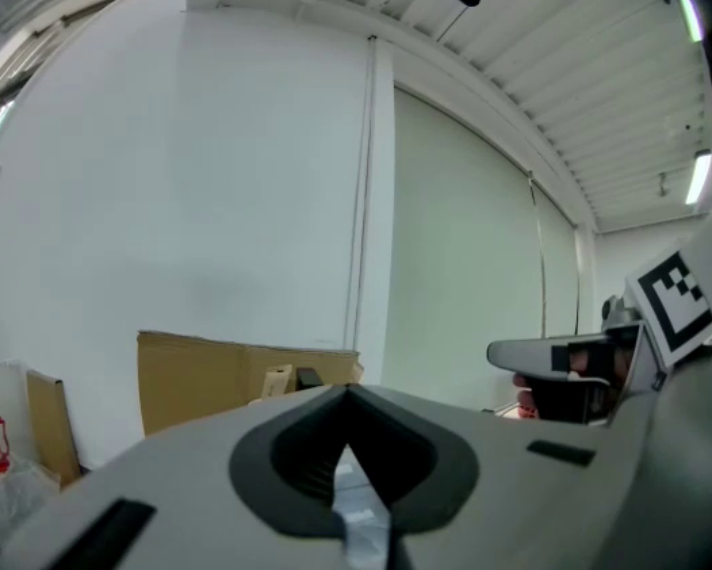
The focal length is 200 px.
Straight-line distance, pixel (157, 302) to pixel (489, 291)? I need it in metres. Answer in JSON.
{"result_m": 1.547}
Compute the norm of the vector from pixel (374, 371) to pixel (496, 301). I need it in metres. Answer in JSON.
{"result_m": 1.038}
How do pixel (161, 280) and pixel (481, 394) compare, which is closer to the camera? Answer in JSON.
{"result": "pixel (161, 280)"}
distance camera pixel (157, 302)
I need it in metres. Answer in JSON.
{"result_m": 0.411}
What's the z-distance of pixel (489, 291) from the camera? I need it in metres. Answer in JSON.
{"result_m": 1.150}
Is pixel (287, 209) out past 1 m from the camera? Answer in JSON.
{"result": false}
